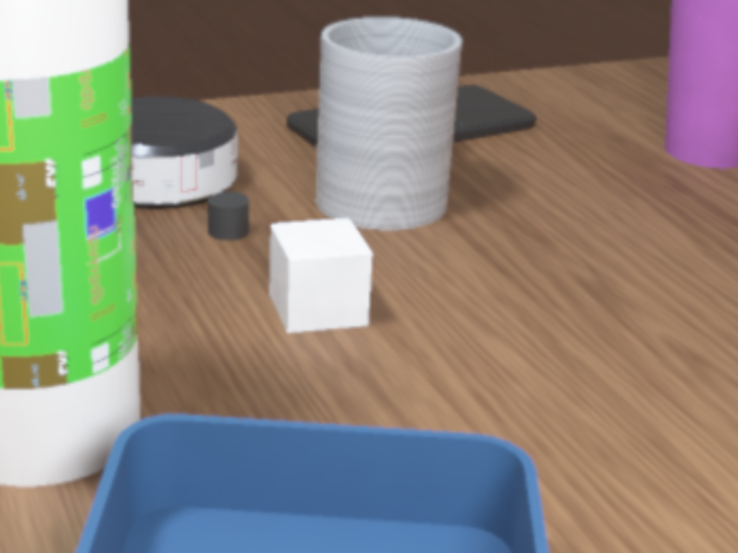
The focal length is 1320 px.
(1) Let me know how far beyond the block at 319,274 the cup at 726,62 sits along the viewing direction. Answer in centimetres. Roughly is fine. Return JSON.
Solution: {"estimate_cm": 18}
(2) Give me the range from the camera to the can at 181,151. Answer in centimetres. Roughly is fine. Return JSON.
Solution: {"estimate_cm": 67}
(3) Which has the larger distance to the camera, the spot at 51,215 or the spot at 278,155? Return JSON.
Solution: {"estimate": "spot at 278,155"}
